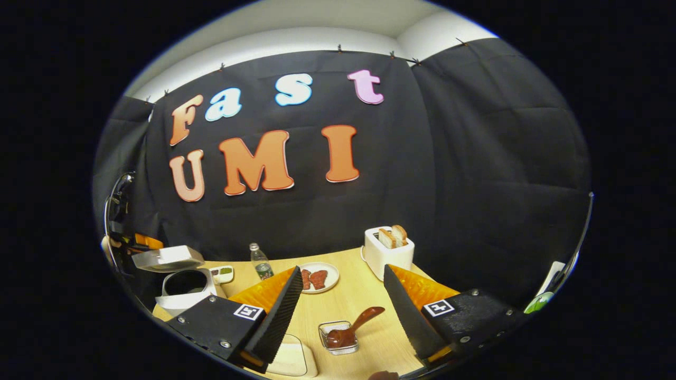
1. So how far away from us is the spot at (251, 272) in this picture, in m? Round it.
0.62 m
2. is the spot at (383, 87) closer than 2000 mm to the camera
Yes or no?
yes
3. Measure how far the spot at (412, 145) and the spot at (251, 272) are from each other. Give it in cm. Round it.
112 cm
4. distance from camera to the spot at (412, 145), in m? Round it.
0.87 m
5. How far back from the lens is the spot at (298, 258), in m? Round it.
0.76 m
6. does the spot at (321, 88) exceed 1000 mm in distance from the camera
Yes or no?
no
